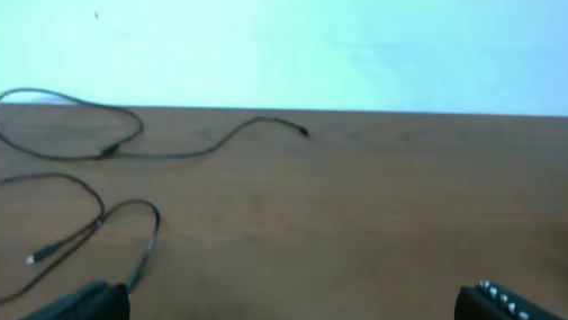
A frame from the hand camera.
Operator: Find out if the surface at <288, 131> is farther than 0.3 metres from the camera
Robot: yes
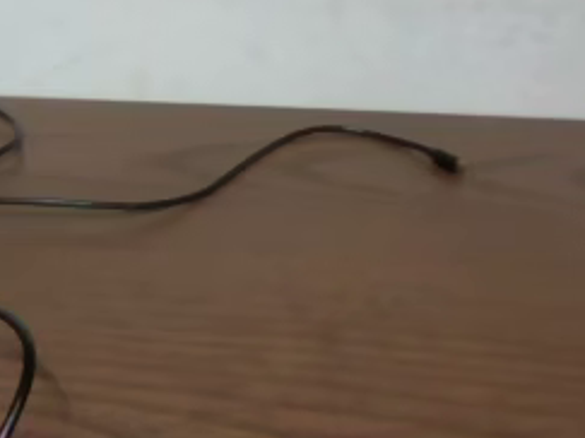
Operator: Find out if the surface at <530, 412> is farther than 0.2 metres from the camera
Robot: yes
